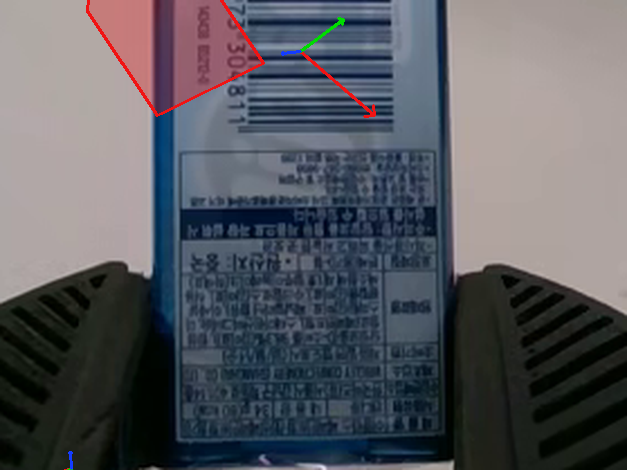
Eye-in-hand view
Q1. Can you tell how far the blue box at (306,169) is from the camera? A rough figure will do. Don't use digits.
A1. twelve centimetres

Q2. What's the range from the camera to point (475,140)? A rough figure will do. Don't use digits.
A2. thirty-two centimetres

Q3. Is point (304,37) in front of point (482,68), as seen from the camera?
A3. yes

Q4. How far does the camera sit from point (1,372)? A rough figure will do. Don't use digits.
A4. ten centimetres

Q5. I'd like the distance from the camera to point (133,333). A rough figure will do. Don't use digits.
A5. eleven centimetres

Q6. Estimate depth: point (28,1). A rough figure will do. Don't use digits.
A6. twenty-nine centimetres

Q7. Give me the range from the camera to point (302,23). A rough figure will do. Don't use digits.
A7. twelve centimetres

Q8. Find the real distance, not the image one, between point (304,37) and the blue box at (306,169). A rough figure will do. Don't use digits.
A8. two centimetres

